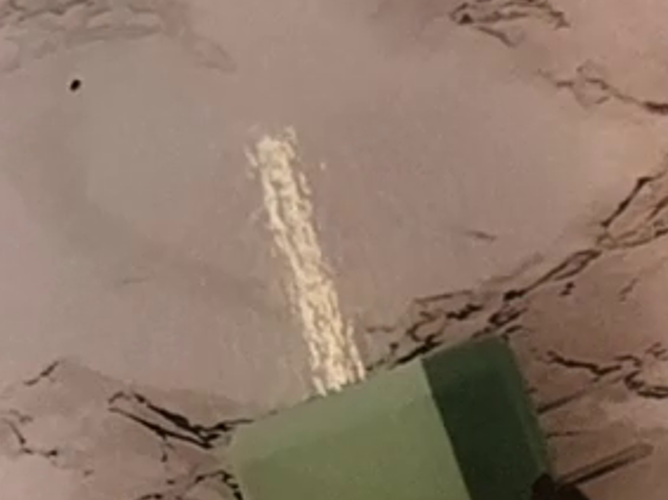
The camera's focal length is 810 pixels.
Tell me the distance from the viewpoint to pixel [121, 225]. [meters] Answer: Roughly 0.153 meters
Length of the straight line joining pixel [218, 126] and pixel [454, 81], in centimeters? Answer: Roughly 4.6 centimeters
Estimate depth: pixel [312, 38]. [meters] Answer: Roughly 0.154 meters
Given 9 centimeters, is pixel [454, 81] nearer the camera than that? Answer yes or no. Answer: No
